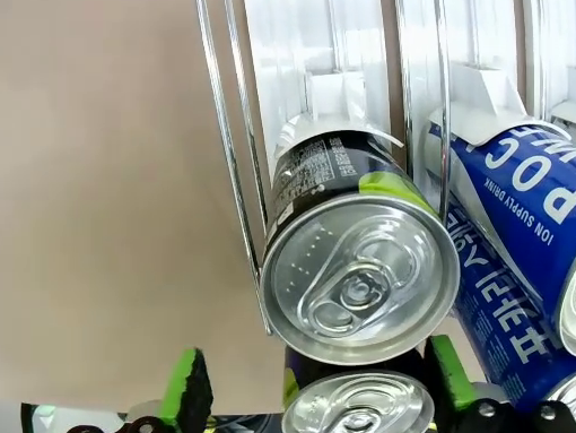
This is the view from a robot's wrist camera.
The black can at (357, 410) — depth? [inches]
4.7
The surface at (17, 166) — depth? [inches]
8.5
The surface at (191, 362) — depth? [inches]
5.2
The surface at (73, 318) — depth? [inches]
10.4
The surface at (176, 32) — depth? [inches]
7.3
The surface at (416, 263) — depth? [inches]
3.8
